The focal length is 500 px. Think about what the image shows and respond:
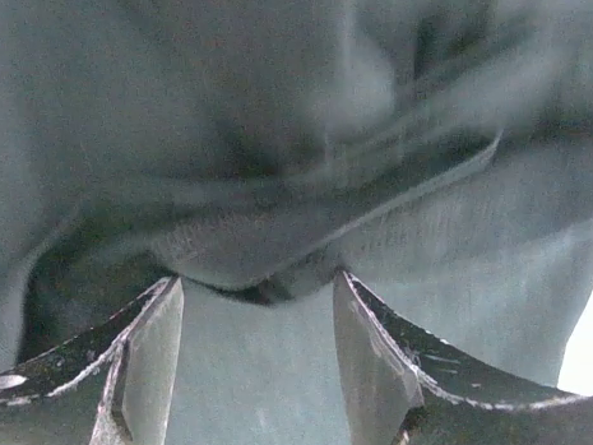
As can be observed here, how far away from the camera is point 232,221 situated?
0.478 feet

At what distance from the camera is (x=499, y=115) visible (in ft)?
0.54

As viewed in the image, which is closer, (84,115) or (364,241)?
(84,115)

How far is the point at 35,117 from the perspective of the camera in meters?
0.12

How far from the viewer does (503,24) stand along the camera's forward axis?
0.15 meters

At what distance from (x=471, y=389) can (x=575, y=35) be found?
13.7cm

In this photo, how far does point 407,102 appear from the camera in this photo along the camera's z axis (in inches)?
5.88

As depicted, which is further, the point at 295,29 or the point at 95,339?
the point at 295,29

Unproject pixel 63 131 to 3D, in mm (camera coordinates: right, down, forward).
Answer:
(-60, -23, 125)

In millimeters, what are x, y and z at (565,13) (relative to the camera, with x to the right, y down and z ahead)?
(81, -63, 155)

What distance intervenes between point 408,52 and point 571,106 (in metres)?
0.07

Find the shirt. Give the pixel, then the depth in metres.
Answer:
[228,69], 0.127 metres

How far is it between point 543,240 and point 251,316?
0.11 meters

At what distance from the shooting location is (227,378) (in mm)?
177

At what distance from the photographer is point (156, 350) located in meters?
0.11

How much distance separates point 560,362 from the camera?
243 millimetres

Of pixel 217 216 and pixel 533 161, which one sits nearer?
pixel 217 216
